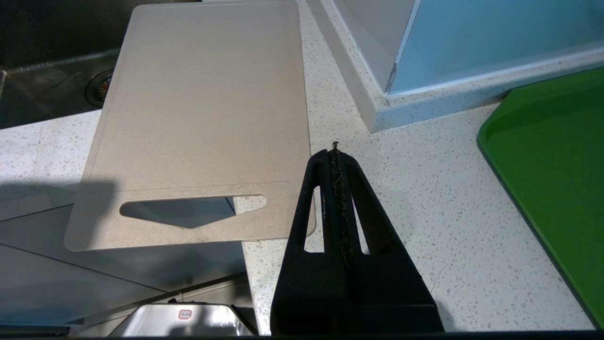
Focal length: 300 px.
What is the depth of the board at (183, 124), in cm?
34.6
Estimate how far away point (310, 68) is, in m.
0.380
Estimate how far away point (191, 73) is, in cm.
37.9
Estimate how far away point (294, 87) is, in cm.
36.4
